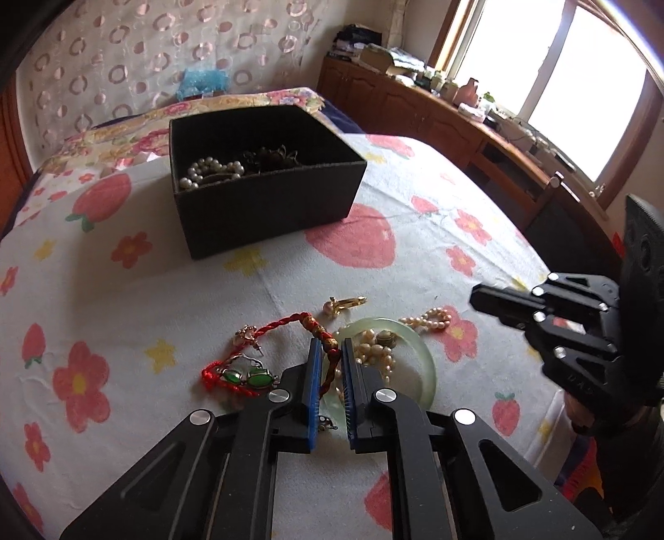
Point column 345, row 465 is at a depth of 4 inches.
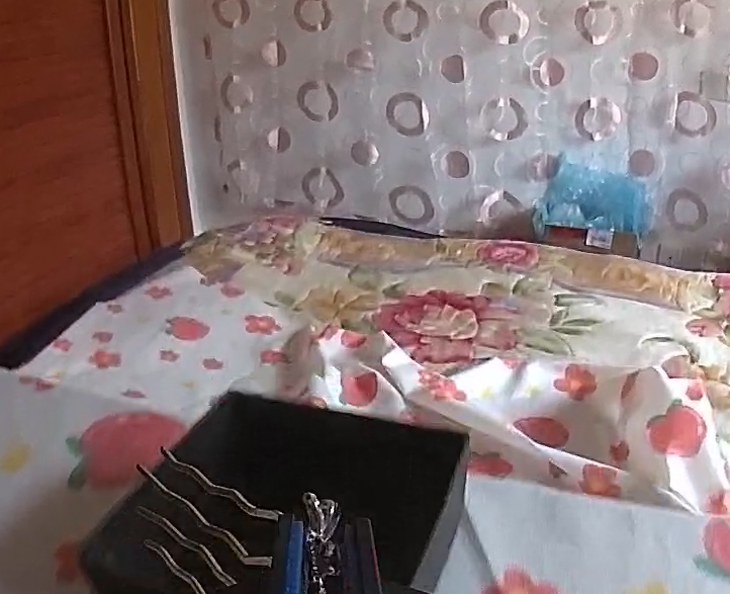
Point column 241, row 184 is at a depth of 91 inches.
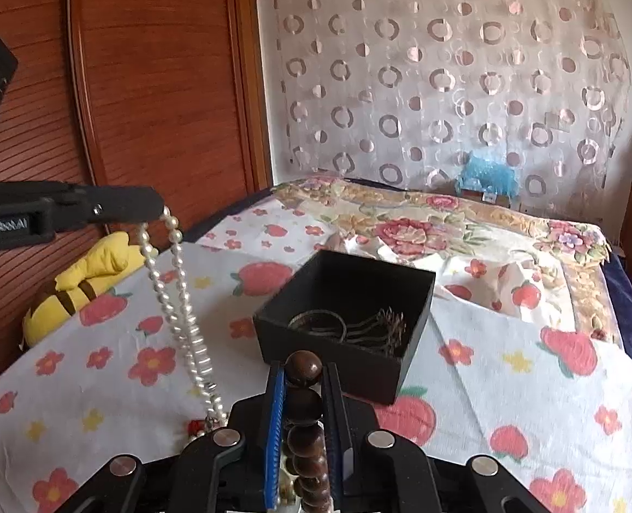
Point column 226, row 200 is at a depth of 52 inches.
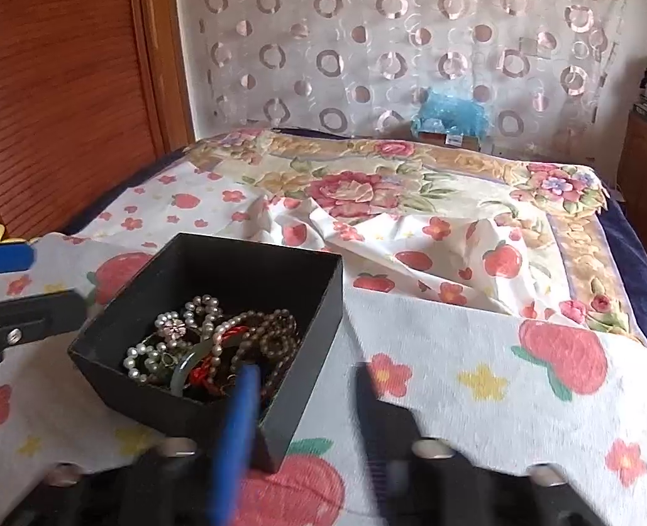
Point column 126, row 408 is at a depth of 8 inches.
